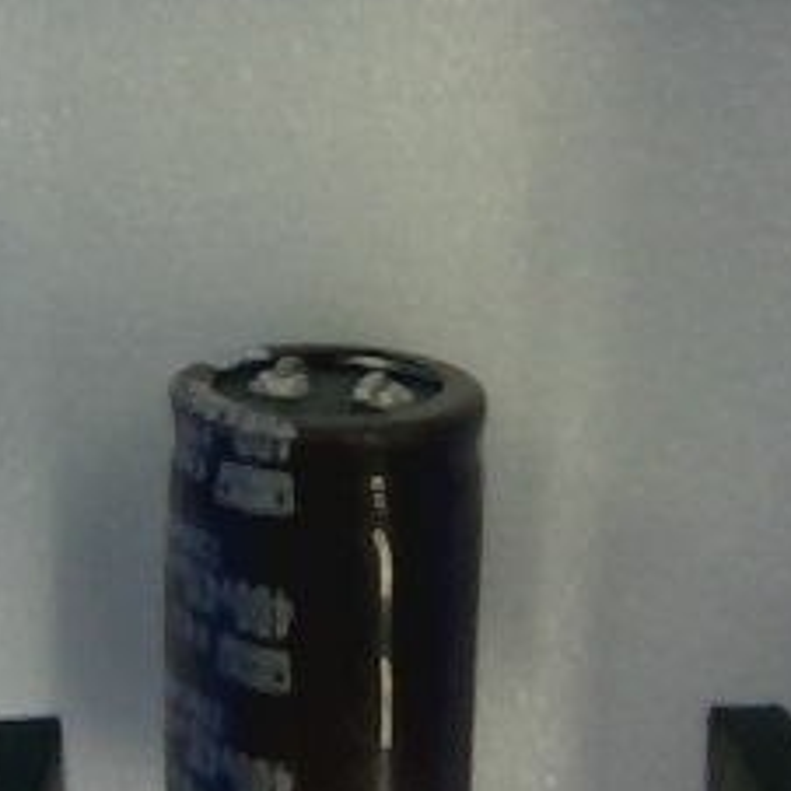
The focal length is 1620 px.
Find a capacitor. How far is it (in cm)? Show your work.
Location: (327, 498)
Edge pixels: (167, 645), (475, 656)
Apparent size = √((475 - 167)² + (656 - 645)²) = 308 px
Real size ≈ 3.1 cm
Depth = focal length · real size / apparent size = 1620 · 3.1 / 308 = 16.3 cm
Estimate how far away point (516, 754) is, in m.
0.194
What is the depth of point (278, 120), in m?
0.185
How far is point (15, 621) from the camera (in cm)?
19.4
